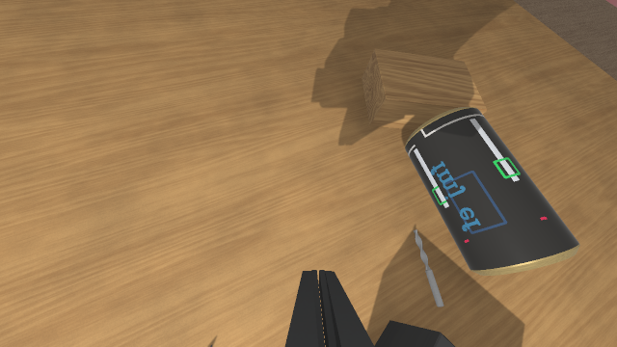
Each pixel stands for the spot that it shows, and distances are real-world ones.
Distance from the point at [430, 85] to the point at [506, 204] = 0.13 meters
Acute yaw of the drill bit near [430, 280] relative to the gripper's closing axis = 82°
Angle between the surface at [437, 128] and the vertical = 40°
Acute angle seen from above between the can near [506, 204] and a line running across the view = 73°
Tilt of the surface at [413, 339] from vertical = 0°
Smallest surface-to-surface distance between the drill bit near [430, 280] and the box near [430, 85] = 0.11 meters
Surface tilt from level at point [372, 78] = 90°
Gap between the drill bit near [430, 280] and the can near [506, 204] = 0.02 meters
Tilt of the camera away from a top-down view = 28°
